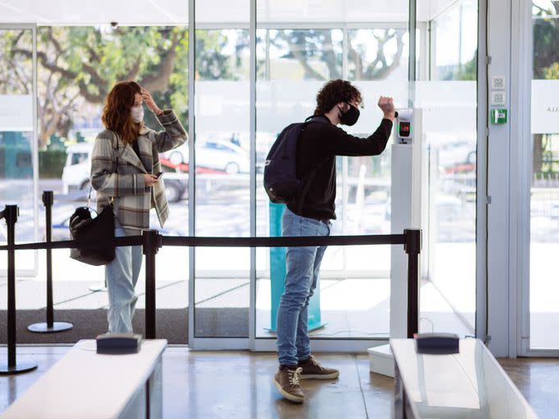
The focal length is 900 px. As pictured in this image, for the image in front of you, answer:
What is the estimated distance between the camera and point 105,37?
20815mm

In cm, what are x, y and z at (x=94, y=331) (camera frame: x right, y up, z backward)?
(-133, -88, -645)

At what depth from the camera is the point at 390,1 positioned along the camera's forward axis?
18.5 feet

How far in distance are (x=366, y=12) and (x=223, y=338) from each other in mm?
2262

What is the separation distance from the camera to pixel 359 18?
565 centimetres

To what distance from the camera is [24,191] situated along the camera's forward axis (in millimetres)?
9042

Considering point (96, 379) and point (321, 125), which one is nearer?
point (96, 379)

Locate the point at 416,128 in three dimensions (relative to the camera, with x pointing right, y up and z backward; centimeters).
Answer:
(78, 47, -516)

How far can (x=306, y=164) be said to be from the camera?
464 cm

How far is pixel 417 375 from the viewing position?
290cm

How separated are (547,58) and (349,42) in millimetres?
1226

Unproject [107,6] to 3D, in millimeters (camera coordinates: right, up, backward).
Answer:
(-1680, 1980, -8802)

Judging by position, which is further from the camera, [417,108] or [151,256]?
[417,108]

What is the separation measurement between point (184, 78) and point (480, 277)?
16.4 m

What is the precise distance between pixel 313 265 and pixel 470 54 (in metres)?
1.87

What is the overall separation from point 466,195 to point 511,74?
34.0 inches

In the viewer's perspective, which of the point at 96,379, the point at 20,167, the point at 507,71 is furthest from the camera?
the point at 20,167

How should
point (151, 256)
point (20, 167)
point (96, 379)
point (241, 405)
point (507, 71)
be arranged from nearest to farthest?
point (96, 379), point (151, 256), point (241, 405), point (507, 71), point (20, 167)

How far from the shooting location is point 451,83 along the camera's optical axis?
569 cm

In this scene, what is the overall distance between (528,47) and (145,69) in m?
16.2

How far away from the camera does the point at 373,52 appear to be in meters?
5.71

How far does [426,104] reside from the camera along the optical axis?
5706mm

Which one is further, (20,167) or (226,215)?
(20,167)
